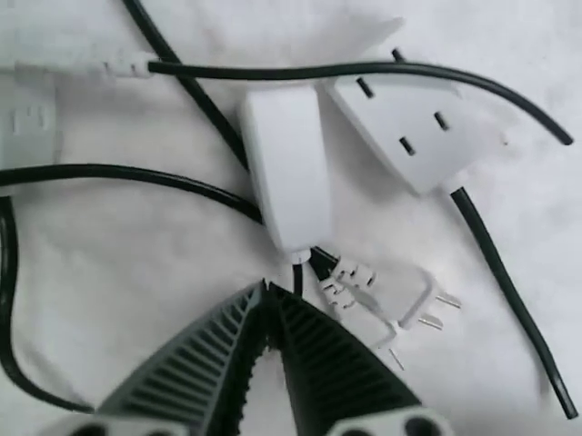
Question: Identify the one closer to the camera: pixel (x=466, y=117) or pixel (x=319, y=272). Format: JSON
Answer: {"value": "pixel (x=466, y=117)"}

Question: Give the depth of pixel (x=183, y=178) relative to the camera. Measure in mm. Format: JSON
Answer: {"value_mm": 135}

Question: Need the closer of pixel (x=30, y=61) and pixel (x=208, y=414) to the camera. Format: JSON
Answer: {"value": "pixel (x=208, y=414)"}

Question: closer to camera: pixel (x=494, y=388) or pixel (x=333, y=113)? Format: JSON
Answer: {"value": "pixel (x=333, y=113)"}

